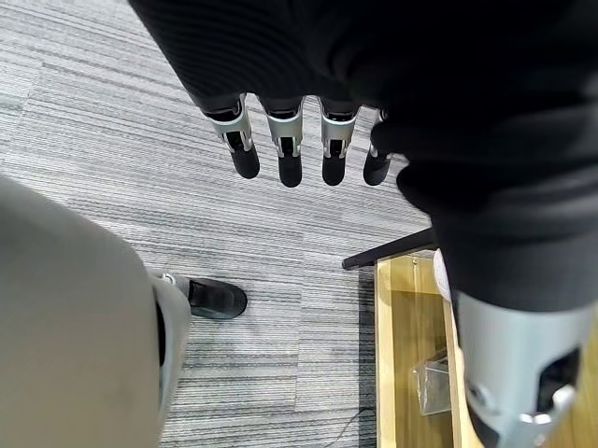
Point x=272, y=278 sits 0.619 m from the camera.
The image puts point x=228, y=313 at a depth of 0.544 m.
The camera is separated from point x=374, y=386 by 0.655 m.
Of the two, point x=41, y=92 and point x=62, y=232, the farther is point x=41, y=92.
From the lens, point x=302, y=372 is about 0.601 m away.
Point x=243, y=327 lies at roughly 0.578 m from the camera.
